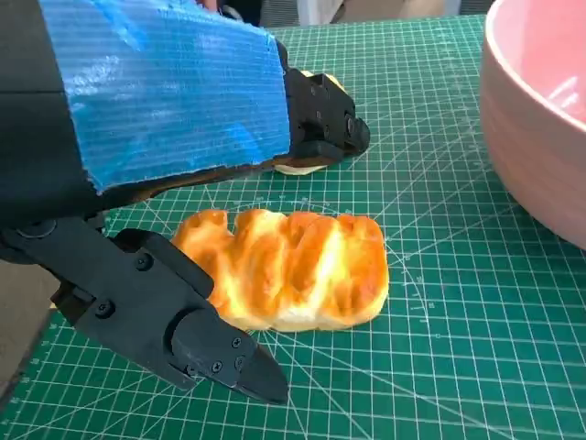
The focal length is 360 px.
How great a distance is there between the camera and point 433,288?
0.19 m

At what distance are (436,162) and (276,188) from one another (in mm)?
112

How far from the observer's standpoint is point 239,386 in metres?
0.10

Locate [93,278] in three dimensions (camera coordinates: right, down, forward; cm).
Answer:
(-4.0, 1.1, 7.2)

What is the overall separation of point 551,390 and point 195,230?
18.0cm

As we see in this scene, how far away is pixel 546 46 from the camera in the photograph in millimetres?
217

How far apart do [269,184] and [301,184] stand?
0.075 ft

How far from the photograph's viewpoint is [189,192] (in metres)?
0.26

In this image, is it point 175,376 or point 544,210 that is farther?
point 544,210

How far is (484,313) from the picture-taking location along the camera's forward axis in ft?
0.59

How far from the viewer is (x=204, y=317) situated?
0.09 metres

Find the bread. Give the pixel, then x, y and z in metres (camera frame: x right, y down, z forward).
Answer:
[285, 269], at (-0.003, 0.021, 0.163)

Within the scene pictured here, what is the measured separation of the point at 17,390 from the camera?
0.605 feet

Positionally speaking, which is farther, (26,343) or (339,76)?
(339,76)

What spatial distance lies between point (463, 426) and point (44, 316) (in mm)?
229

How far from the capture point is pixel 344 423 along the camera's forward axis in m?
0.16

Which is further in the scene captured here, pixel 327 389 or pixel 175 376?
pixel 327 389

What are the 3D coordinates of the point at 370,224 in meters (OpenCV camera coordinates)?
(0.039, 0.001, 0.179)
